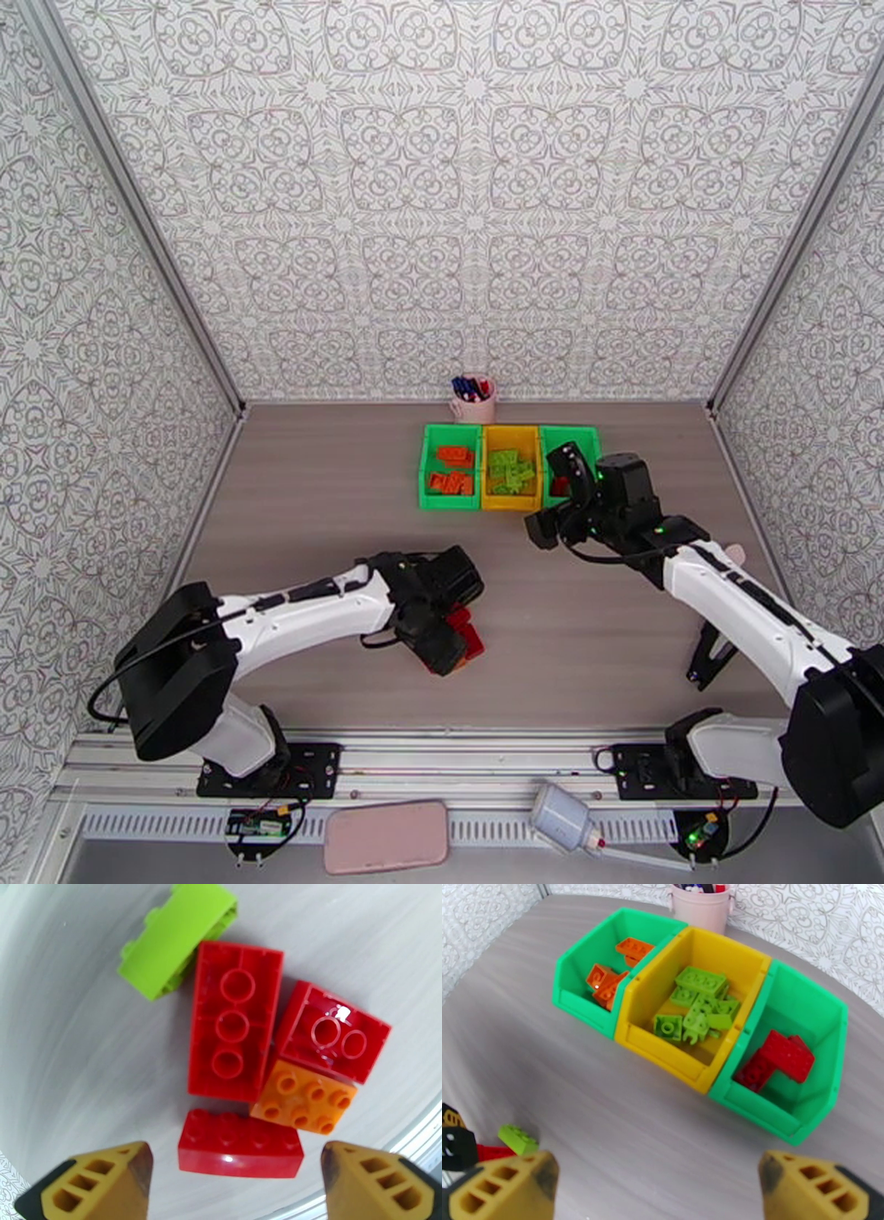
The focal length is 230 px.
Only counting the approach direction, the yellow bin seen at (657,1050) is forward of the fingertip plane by 0.159m.
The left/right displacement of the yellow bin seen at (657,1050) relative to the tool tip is 0.006m left.
